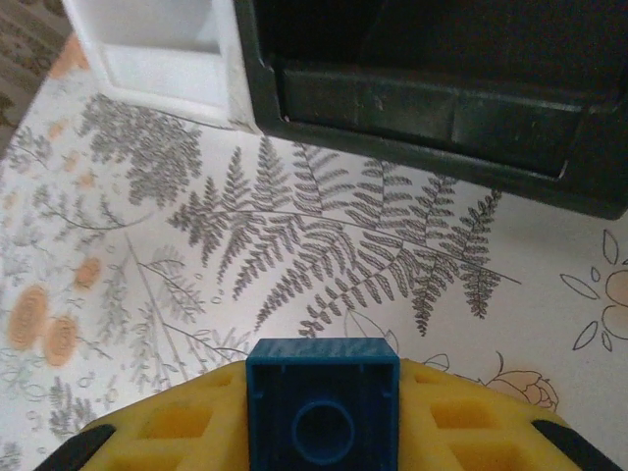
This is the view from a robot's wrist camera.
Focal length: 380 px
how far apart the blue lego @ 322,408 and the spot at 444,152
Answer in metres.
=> around 0.077 m
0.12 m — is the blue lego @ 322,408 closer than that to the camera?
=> yes
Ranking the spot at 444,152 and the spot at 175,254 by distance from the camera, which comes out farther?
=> the spot at 175,254
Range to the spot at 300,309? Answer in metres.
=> around 0.152 m
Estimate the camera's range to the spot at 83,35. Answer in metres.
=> around 0.191 m
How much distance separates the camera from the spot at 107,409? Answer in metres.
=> around 0.182 m
